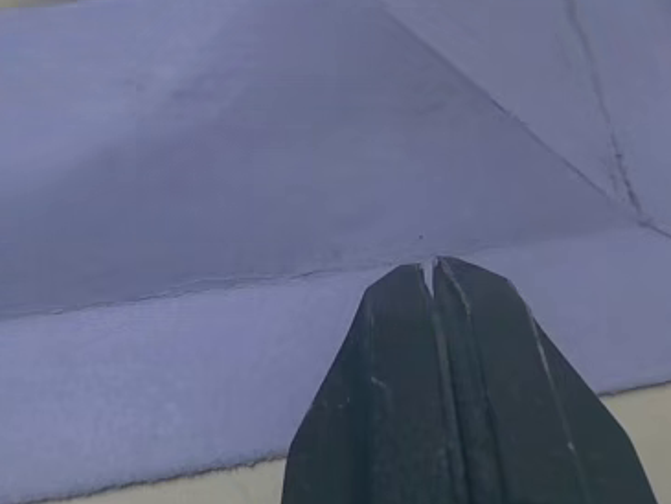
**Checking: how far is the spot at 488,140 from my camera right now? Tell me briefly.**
Close to 11.7 centimeters.

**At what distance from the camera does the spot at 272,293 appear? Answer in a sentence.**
The spot at 272,293 sits about 10.5 centimeters away.

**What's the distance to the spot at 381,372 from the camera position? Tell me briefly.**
Maybe 7.0 centimeters.

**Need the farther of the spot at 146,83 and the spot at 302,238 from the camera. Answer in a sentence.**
It would be the spot at 146,83.

